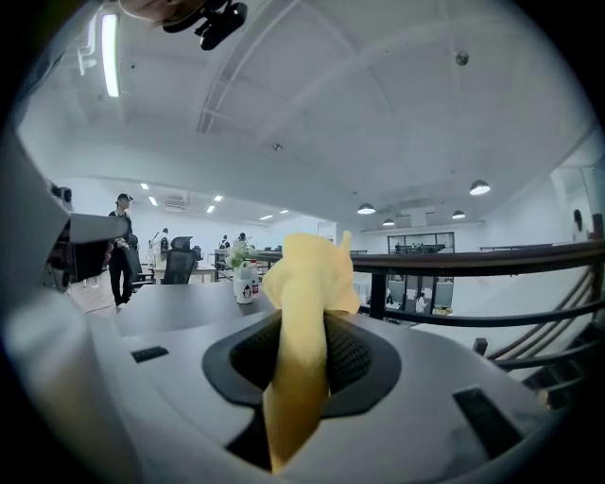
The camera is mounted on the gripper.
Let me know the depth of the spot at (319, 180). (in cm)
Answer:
The camera is 437.3 cm from the spot at (319, 180).
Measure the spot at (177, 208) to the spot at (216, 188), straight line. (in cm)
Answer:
I'd say 472.5 cm.
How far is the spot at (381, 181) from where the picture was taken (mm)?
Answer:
Depth: 4224 mm.
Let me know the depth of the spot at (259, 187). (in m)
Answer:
About 3.351 m from the camera.
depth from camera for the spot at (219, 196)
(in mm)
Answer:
Looks like 2833 mm.
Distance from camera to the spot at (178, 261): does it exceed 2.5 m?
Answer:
no
